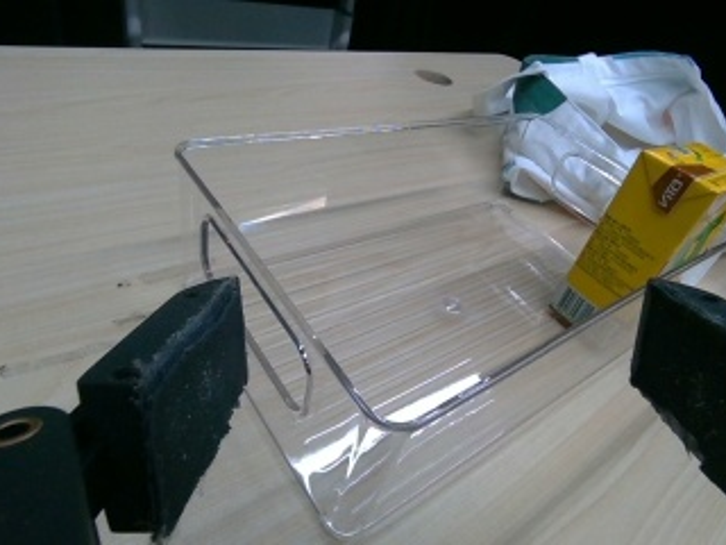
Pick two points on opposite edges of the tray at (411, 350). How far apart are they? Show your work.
Actual size ≈ 18.1 cm
Opposite edges: (311, 132), (497, 441)
Size in the image = √((497 - 311)² + (441 - 132)²) = 361 px
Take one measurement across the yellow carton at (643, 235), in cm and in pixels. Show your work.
Actual size ≈ 4.4 cm
Opposite edges: (609, 209), (679, 263)
Size in the image = √((679 - 609)² + (263 - 209)²) = 88 px
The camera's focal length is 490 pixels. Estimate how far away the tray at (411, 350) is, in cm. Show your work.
Depth = focal length · actual size / size in the image = 490 · 18.1 / 361 = 24.6 cm
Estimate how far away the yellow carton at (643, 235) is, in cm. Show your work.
Depth = focal length · actual size / size in the image = 490 · 4.4 / 88 = 24.5 cm
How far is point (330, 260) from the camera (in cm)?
30.0
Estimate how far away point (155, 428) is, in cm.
6.4
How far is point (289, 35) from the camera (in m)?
1.489
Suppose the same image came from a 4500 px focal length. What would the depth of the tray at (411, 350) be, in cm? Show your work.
Depth = focal length · actual size / size in the image = 4500 · 18.1 / 361 = 225.6 cm
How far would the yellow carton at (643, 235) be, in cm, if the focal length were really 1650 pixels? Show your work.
Depth = focal length · actual size / size in the image = 1650 · 4.4 / 88 = 82.5 cm
